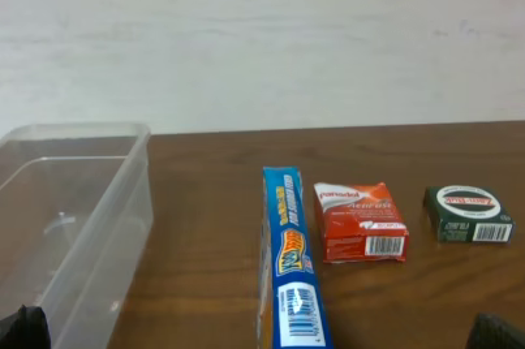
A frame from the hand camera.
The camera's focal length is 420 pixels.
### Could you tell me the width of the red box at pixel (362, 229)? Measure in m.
0.070

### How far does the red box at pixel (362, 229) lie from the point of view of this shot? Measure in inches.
13.8

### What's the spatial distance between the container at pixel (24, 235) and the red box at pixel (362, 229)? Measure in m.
0.311

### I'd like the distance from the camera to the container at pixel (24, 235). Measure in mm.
396

